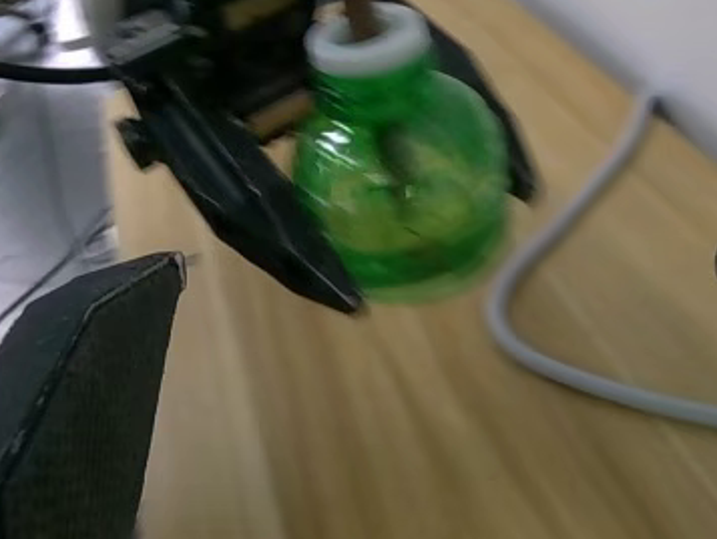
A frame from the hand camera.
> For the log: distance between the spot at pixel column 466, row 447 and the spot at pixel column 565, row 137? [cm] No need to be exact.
19 centimetres
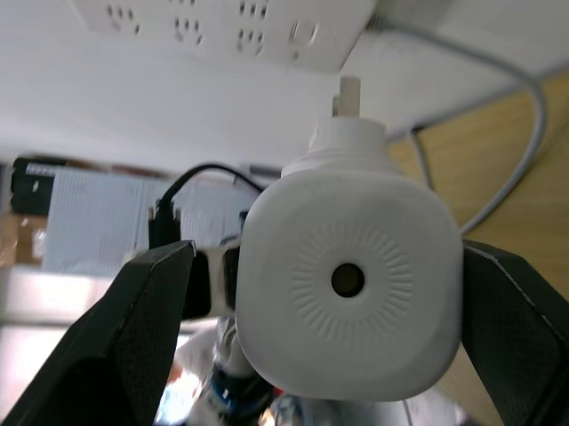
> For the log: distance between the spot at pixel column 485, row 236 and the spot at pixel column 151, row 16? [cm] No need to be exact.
34 centimetres
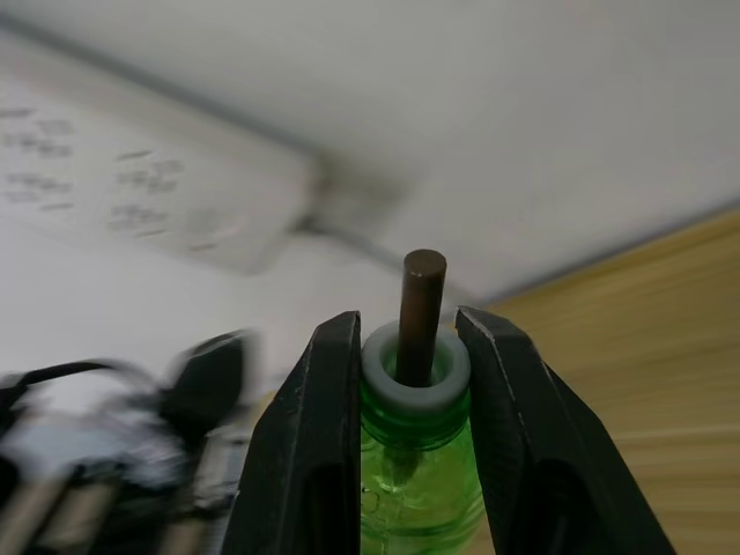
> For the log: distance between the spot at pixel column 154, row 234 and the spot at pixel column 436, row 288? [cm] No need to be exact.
21 centimetres
